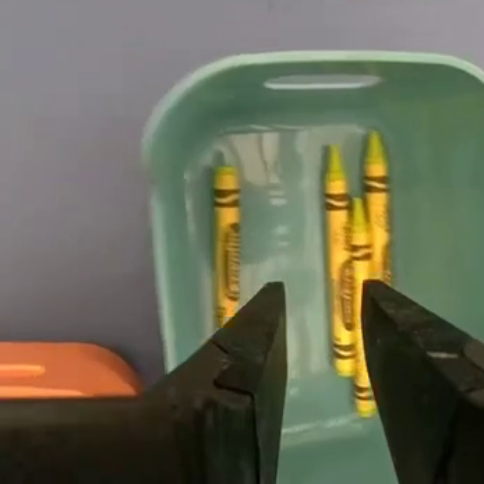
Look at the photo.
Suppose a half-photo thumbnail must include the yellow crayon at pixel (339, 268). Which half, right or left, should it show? right
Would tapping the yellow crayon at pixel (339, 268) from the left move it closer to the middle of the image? no
